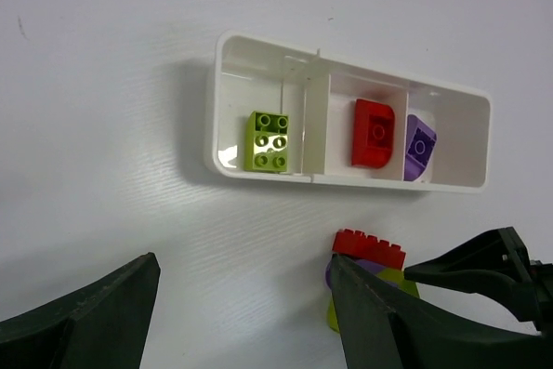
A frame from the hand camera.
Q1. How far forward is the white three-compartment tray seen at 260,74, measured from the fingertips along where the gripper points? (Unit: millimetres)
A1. 206 millimetres

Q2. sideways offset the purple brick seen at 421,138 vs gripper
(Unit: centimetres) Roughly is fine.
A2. Right: 17 centimetres

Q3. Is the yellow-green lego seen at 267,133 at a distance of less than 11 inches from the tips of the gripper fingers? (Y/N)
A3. Y

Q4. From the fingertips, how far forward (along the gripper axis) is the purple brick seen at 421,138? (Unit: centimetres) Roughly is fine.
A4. 21 centimetres

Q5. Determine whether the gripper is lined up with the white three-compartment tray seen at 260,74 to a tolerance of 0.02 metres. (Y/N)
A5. N

